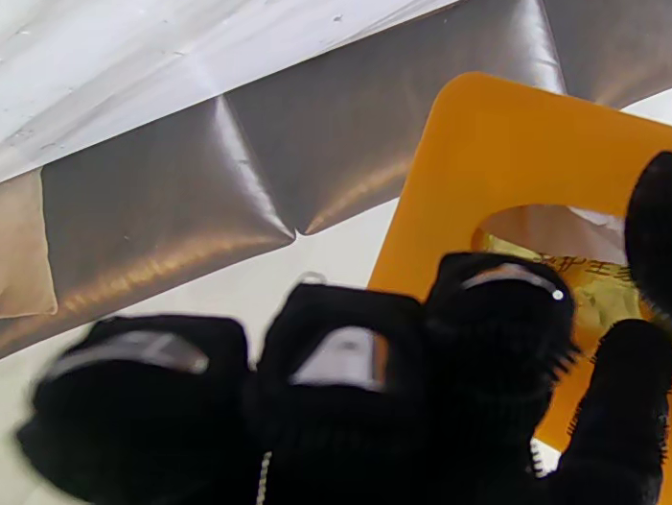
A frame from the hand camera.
Q1. Is pixel <214, 249> more distant from the camera than 39 centimetres?
A1. yep

Q2. What is the distance between the camera and pixel <215, 101>? [centimetres]
A2. approx. 62.2 centimetres

Q3. How far does the camera sit from pixel <194, 230>? [centimetres]
A3. approx. 63.3 centimetres

Q4. how far away is pixel <82, 251> from the camera in this shot
[centimetres]
A4. approx. 63.3 centimetres

Q5. Camera distance of pixel <61, 338>? [centimetres]
A5. approx. 63.8 centimetres

Q6. Find the depth of pixel <300, 112>. [centimetres]
A6. approx. 62.4 centimetres

